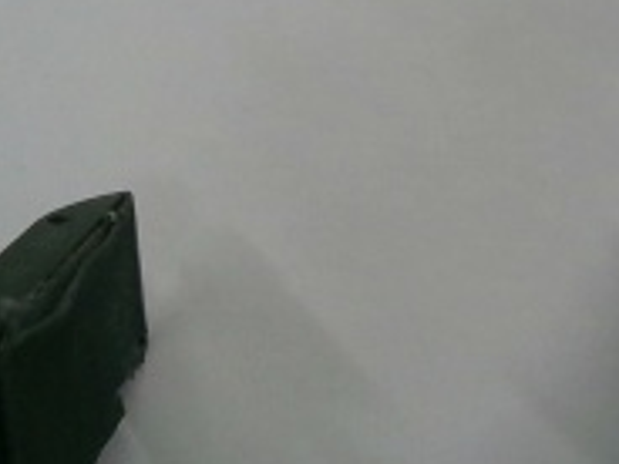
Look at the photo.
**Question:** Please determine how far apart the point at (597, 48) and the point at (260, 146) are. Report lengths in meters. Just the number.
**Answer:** 0.060

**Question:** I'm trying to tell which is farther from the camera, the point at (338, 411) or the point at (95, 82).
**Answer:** point at (95, 82)

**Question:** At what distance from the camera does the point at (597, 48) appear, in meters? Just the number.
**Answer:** 0.122

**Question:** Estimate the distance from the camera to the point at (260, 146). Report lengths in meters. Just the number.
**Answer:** 0.119

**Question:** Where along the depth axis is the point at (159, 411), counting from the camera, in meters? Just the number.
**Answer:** 0.103

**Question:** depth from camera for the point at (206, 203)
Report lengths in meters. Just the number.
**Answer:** 0.116

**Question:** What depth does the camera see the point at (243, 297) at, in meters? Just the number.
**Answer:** 0.108

